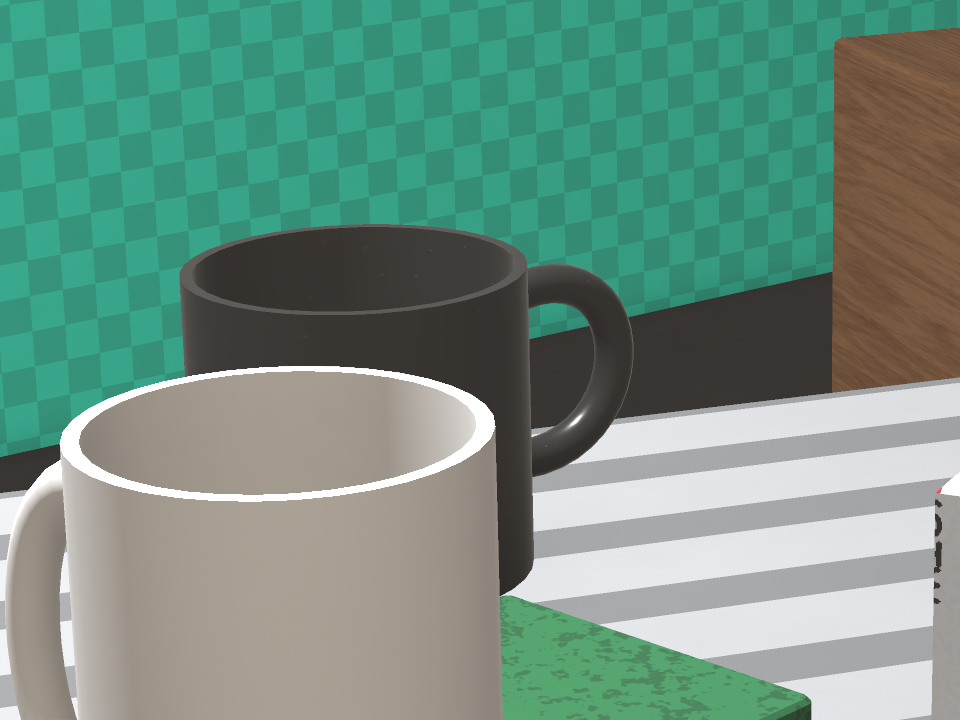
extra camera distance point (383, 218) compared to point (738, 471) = 319.8 cm
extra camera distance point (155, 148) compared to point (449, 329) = 309.3 cm
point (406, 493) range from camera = 48.0 cm
